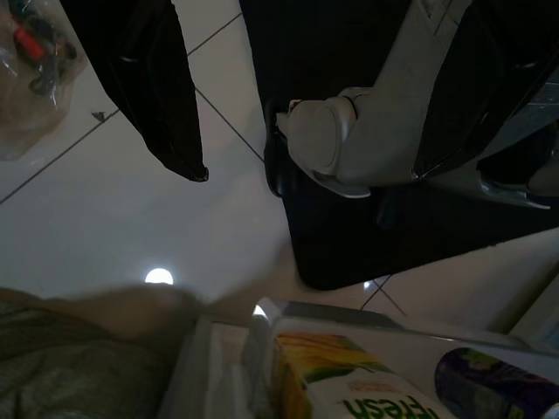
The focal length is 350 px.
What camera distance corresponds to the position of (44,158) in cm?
61.4

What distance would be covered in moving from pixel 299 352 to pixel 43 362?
38.6cm

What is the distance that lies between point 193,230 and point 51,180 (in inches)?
10.59

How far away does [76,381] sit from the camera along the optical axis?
1.233ft

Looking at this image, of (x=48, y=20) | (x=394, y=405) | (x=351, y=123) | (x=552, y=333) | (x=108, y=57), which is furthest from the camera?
(x=552, y=333)

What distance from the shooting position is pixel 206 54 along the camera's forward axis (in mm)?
657

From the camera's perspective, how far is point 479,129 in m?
0.085

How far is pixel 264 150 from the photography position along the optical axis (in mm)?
689

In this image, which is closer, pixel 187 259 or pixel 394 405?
pixel 394 405

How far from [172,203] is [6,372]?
35.1 centimetres

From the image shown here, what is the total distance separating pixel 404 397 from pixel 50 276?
2.145ft

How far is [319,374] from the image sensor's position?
0.721ft

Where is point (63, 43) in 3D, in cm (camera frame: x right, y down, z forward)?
(-36.6, -29.1, 57.7)

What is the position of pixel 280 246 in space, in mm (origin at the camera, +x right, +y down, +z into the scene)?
(3, 65, 706)

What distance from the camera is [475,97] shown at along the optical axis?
8.1cm

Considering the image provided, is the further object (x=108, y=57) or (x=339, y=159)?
(x=339, y=159)

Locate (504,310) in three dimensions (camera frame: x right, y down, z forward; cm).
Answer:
(57.8, 24.6, 87.6)

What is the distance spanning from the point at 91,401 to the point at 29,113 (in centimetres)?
47.5

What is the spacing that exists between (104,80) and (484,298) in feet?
3.259

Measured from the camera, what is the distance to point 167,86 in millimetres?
79

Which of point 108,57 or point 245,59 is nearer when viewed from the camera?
point 108,57

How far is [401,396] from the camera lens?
20.0cm

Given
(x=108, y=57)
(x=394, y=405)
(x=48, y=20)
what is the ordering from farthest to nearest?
1. (x=48, y=20)
2. (x=394, y=405)
3. (x=108, y=57)
